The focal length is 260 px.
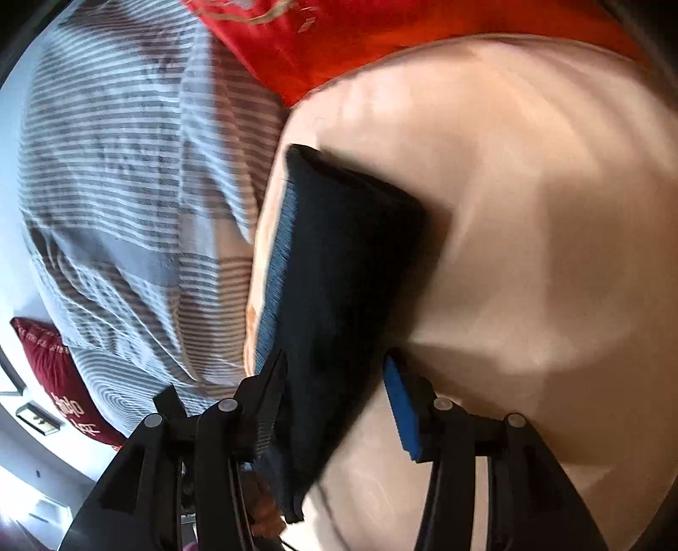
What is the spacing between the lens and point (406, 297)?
115 millimetres

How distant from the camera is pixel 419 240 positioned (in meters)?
0.108

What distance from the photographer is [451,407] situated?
71 millimetres

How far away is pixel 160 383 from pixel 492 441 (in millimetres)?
640

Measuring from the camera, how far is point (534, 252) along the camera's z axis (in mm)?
64

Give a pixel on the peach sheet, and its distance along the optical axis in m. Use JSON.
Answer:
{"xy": [530, 254], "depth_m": 0.065}

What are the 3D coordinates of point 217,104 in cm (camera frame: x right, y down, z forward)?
(-12.3, -19.1, 20.4)

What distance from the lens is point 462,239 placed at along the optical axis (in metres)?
0.088

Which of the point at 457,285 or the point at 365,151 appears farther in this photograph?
the point at 365,151

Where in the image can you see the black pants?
(339, 271)

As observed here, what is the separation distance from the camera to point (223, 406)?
7.1 centimetres

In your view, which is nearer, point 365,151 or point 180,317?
point 365,151

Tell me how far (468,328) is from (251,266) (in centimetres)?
33.4

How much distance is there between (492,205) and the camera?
0.247ft

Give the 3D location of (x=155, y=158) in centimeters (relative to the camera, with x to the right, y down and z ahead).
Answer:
(-21.7, -15.6, 23.1)

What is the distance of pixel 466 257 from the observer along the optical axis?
0.286ft

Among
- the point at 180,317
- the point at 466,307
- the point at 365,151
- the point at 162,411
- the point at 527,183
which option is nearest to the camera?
the point at 527,183

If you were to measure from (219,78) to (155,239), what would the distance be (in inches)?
8.51

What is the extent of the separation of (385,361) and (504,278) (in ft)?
0.208
